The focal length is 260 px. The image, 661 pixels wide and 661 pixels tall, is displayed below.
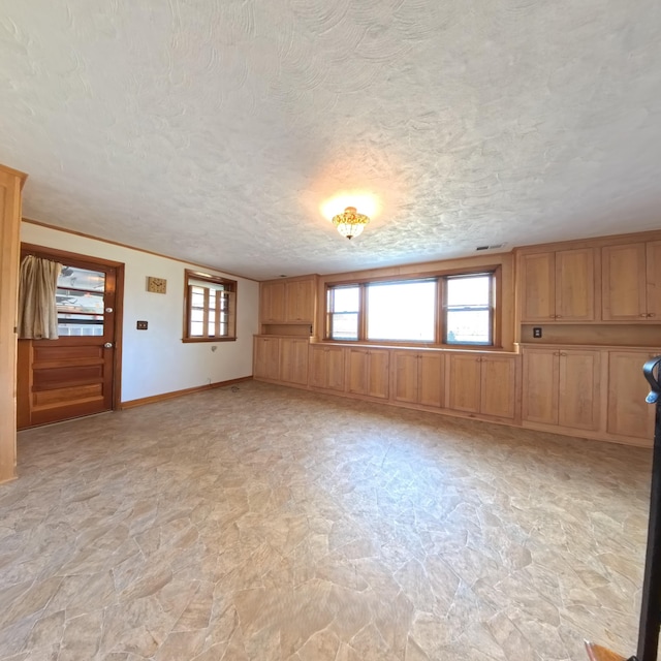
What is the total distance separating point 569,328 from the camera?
3.45 meters

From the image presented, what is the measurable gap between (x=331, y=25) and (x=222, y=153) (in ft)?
3.49

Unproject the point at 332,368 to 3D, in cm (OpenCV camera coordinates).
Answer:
(3, 74, 501)

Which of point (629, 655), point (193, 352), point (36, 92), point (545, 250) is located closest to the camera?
point (629, 655)

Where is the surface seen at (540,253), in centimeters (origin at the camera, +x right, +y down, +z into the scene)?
(277, -102, 338)

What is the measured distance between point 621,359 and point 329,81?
4034 millimetres

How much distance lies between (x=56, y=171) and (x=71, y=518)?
2.55m

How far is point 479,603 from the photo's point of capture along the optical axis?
3.88 ft

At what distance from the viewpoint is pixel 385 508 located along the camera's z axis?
1806mm

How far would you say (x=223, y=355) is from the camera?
5.49m

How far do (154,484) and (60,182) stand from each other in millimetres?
2641

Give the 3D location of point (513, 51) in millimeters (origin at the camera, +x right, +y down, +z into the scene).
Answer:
(770, -1173, 1076)

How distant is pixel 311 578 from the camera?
50.7 inches

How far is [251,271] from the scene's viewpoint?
17.2 ft

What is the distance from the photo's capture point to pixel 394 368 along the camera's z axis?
434cm

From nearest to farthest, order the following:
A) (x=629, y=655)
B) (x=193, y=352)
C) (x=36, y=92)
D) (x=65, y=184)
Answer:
(x=629, y=655) < (x=36, y=92) < (x=65, y=184) < (x=193, y=352)

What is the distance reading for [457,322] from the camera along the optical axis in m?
4.29

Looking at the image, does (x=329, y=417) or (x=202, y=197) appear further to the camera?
(x=329, y=417)

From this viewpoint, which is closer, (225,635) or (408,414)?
(225,635)

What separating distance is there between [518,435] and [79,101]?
477cm

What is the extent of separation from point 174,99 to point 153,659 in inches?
97.0

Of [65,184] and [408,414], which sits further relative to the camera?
[408,414]

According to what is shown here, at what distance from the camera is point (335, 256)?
164 inches
